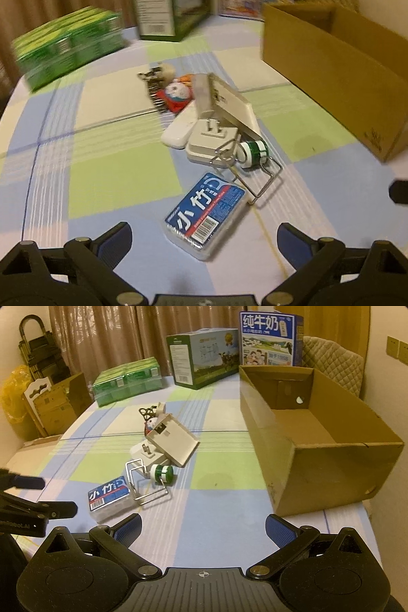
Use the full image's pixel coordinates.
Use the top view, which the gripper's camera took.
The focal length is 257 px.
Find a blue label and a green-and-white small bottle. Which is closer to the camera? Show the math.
Blue label: at (205, 216), depth: about 24.2 cm
Green-and-white small bottle: at (253, 151), depth: about 30.1 cm
Comparison: 24.2 < 30.1
Answer: blue label
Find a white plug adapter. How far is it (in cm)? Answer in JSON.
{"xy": [208, 141], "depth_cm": 31.7}
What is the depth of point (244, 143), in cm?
30.7
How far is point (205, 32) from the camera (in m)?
0.621
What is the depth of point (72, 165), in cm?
33.6
